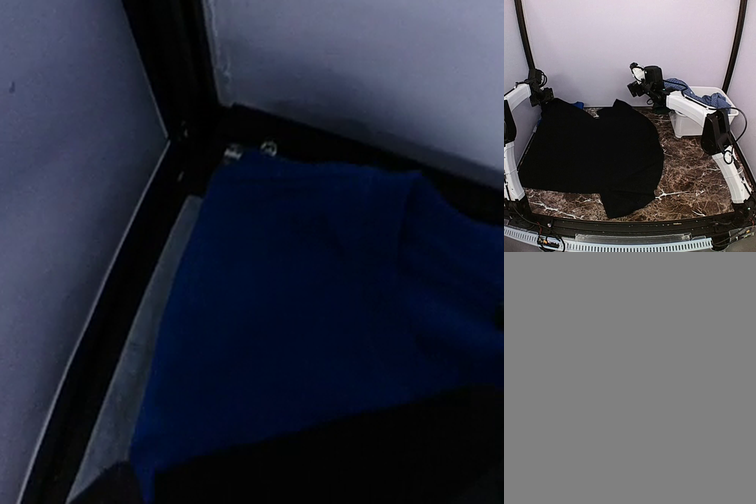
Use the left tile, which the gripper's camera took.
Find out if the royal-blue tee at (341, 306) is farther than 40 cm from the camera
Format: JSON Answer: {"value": false}
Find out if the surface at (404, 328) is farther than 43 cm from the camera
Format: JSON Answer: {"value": false}
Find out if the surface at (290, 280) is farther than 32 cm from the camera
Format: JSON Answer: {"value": false}
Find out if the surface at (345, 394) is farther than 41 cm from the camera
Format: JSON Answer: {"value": false}
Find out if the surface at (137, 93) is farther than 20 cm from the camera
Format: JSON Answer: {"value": true}
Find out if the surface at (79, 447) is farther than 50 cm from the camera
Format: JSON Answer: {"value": false}
